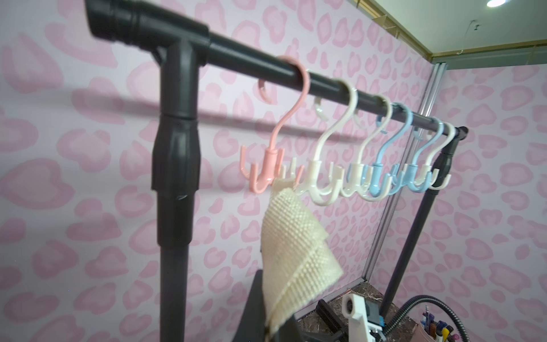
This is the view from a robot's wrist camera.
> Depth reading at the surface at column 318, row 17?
44 centimeters
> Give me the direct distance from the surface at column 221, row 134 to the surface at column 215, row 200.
14 centimeters
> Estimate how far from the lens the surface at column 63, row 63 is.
26 centimeters
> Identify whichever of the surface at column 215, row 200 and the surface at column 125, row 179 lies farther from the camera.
The surface at column 215, row 200
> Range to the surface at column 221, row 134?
40 centimeters
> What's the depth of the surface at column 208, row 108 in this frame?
37 centimeters
